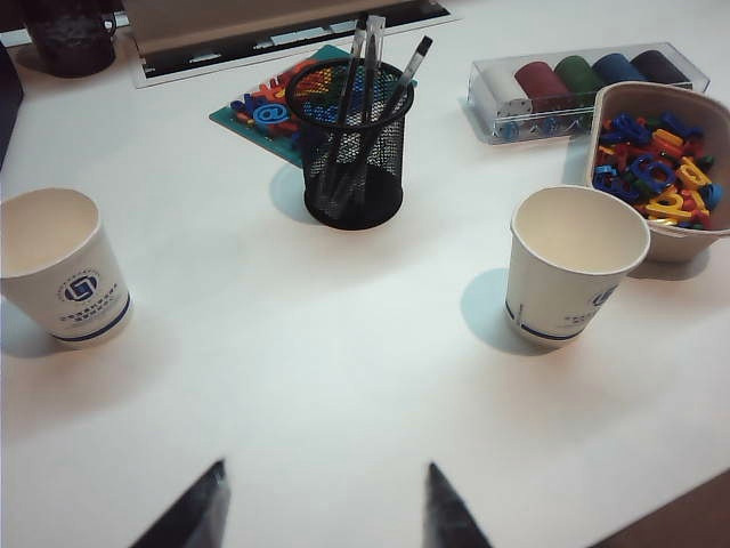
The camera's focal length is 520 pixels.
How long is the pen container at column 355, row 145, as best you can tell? roughly 10.6cm
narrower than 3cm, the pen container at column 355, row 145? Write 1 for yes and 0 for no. 0
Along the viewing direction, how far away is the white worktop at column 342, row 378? roughly 33.0cm
